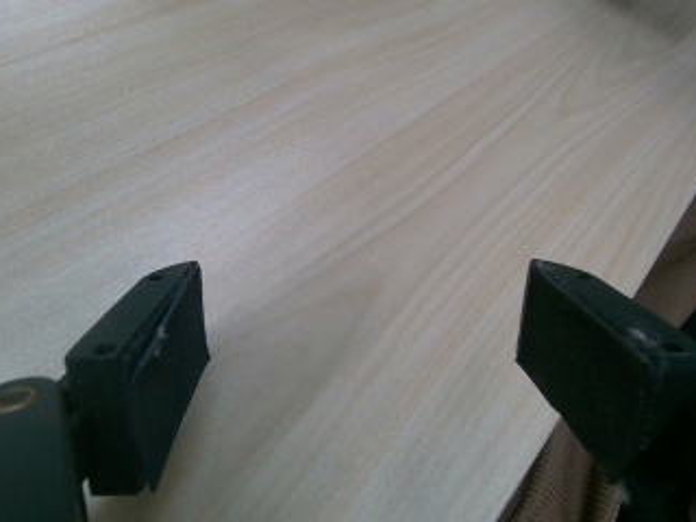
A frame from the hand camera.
- distance camera the spot at pixel <590, 427>
Give it in centimeters.
- Around 7.9 cm
- How far away from the viewer does the spot at pixel <573, 79> sit? Give it in centimeters.
- Around 24.1 cm
- In this image, which is closer: the spot at pixel <144, 27> or the spot at pixel <507, 120>?
- The spot at pixel <144, 27>
- Does the spot at pixel <440, 238> fall at a range of less than 41 cm from the camera? Write 1 for yes and 0 for no.
- 1
